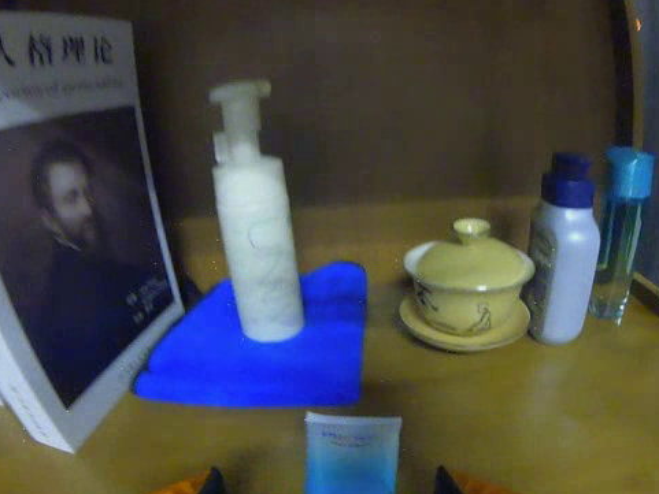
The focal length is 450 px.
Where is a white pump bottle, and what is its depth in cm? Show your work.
Pixel: (258, 225)
Opposite edges: (218, 218), (289, 206)
Size in the image = sqrt((289 - 218)**2 + (218 - 206)**2) = 72 px
Physical size ~ 4.1 cm
Depth = focal length * physical size / size in the image = 450 * 4.1 / 72 = 25.6 cm
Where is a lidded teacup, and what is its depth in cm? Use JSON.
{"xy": [467, 282], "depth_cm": 24.8}
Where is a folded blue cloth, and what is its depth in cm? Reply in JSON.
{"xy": [260, 355], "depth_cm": 26.0}
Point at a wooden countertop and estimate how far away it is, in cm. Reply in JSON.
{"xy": [603, 437], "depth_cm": 19.3}
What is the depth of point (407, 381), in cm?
25.9
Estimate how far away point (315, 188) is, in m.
0.35
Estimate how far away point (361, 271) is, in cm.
36.2
